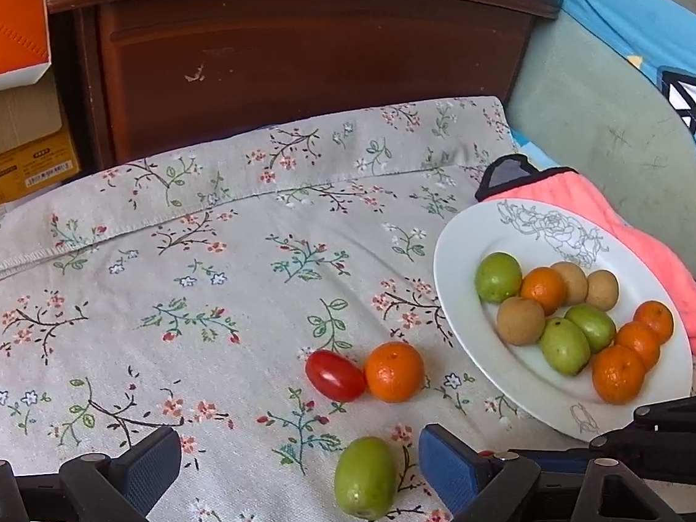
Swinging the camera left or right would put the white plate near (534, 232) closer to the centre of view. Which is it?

right

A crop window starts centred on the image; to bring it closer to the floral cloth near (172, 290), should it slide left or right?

left

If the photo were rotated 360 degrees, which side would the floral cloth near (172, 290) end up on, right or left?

left

